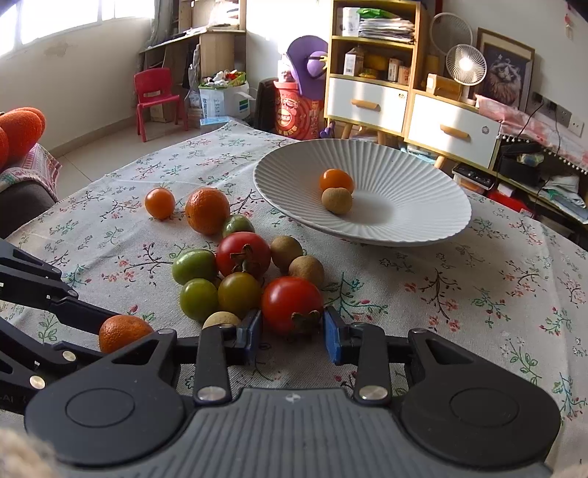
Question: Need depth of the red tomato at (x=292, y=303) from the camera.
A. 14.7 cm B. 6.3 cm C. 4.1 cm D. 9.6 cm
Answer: A. 14.7 cm

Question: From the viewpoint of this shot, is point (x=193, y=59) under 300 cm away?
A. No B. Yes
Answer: B. Yes

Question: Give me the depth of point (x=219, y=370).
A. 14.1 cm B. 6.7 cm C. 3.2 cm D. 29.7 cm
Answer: B. 6.7 cm

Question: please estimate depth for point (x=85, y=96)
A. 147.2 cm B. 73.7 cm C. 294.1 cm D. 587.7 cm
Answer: A. 147.2 cm

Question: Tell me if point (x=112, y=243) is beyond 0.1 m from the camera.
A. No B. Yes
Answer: B. Yes

